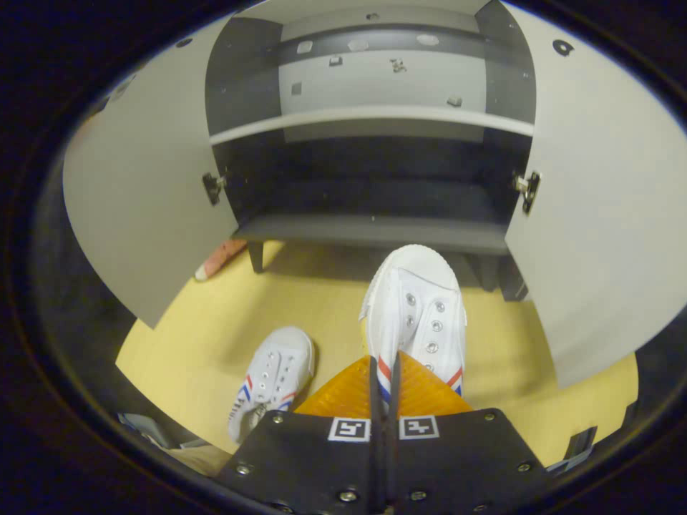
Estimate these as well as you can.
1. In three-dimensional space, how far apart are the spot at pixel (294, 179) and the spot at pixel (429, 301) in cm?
A string stretched from the spot at pixel (294, 179) to the spot at pixel (429, 301) would measure 57.0 cm.
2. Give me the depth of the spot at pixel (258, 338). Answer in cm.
From the viewpoint of this photo, the spot at pixel (258, 338) is 33.5 cm away.
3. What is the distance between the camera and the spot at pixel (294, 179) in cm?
The z-distance from the camera to the spot at pixel (294, 179) is 60.4 cm.
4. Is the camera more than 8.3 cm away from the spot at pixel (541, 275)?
yes
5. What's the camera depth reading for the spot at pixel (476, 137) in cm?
From where the picture was taken, the spot at pixel (476, 137) is about 41.7 cm away.
